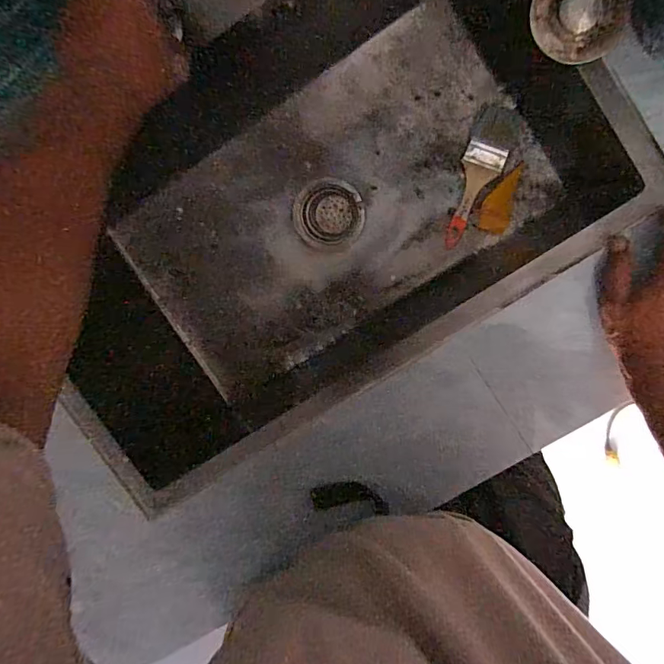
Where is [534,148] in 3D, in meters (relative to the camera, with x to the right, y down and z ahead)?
(0.276, -0.251, 0.562)

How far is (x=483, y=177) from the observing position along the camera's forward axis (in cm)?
58.8

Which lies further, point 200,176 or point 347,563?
point 200,176

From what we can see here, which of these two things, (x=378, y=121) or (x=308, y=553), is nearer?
(x=308, y=553)

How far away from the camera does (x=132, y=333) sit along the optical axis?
62.0 centimetres

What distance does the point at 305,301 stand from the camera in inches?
27.48

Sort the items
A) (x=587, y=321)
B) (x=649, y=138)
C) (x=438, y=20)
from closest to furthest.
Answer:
1. (x=649, y=138)
2. (x=587, y=321)
3. (x=438, y=20)

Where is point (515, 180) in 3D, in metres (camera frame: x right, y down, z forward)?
(0.255, -0.210, 0.581)

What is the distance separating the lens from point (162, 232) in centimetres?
62.9

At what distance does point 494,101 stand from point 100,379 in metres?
0.61

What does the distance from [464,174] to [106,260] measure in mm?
471

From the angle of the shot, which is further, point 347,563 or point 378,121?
point 378,121

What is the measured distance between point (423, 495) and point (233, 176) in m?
0.48

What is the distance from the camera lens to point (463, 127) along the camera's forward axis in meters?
0.58

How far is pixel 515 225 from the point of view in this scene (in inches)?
23.57

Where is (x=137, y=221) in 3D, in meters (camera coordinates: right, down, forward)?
(-0.241, -0.144, 0.605)

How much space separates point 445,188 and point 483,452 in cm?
35.6

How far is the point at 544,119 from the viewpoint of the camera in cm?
54.8

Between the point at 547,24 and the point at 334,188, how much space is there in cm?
35.7

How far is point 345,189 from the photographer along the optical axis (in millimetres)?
654

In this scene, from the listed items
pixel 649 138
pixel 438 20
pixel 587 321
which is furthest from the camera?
pixel 438 20

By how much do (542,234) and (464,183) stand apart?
0.13m

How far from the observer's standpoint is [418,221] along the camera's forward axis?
0.64 metres
